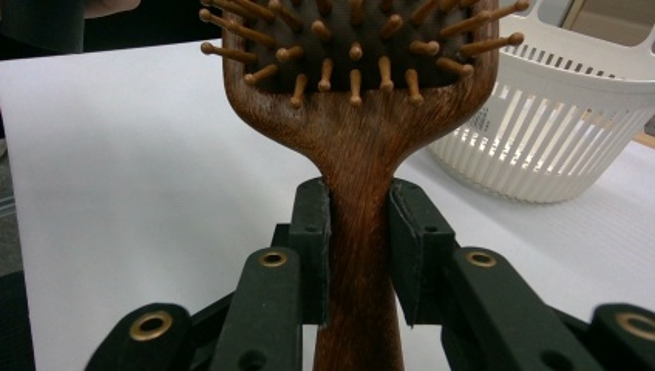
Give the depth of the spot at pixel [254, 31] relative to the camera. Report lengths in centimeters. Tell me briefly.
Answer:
Approximately 8.4 centimetres.
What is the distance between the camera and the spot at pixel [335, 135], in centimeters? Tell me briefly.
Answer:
Somewhere near 7.8 centimetres.
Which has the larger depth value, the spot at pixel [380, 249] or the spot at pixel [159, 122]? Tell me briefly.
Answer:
That would be the spot at pixel [159, 122].
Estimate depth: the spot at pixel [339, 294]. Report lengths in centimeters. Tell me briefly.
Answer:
About 7.8 centimetres.
